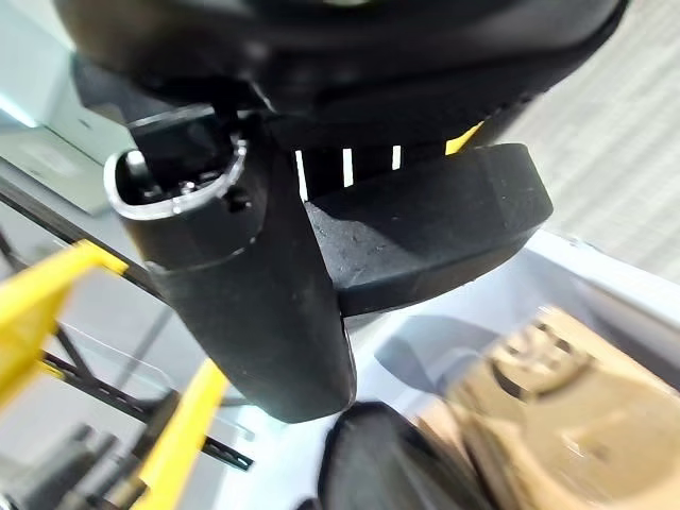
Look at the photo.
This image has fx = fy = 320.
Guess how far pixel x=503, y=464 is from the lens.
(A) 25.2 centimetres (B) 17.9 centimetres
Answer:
A
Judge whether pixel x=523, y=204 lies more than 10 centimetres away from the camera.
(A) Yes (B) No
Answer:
B
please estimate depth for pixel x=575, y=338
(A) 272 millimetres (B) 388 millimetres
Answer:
A
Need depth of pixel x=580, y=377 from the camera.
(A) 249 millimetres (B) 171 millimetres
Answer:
A
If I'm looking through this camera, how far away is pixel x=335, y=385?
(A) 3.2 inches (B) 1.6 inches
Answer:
A
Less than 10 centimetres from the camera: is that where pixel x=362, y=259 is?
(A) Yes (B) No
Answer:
A
